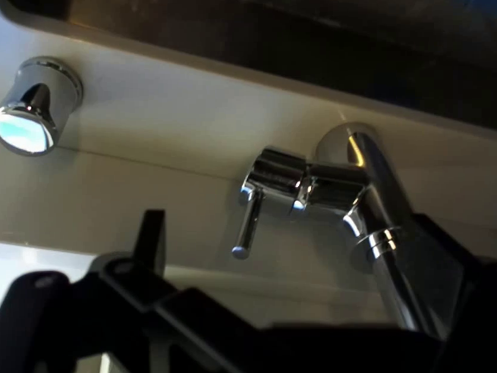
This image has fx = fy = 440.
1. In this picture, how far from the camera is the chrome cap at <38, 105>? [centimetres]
27.7 centimeters
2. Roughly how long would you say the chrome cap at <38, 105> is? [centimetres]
7.2 centimeters
